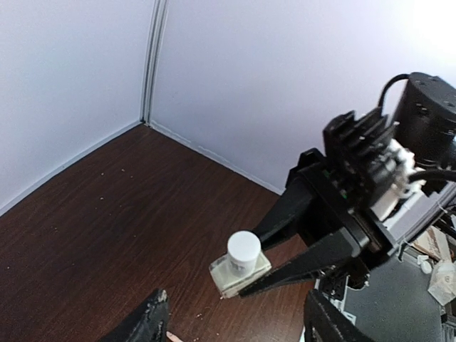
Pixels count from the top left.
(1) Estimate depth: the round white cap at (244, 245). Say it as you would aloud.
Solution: One hundred eleven millimetres
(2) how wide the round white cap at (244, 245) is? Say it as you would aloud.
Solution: Sixteen millimetres
